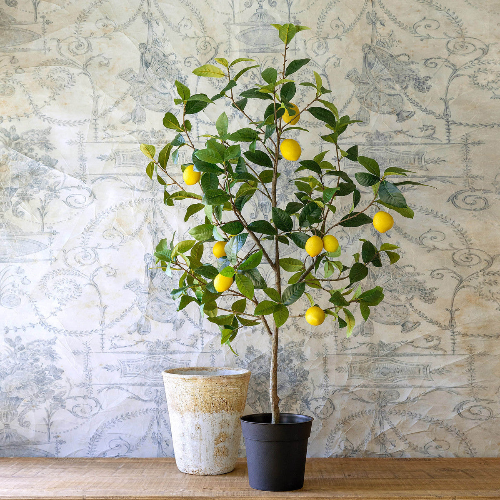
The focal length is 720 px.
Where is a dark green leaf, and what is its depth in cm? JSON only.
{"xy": [262, 227], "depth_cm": 171.1}
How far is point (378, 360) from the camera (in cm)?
203.3
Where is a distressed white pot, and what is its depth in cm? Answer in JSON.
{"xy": [206, 416], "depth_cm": 182.7}
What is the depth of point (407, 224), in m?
2.063
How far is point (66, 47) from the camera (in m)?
2.110
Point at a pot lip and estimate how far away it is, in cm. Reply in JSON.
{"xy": [206, 369], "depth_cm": 197.7}
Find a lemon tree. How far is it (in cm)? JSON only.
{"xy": [290, 221], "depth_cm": 170.7}
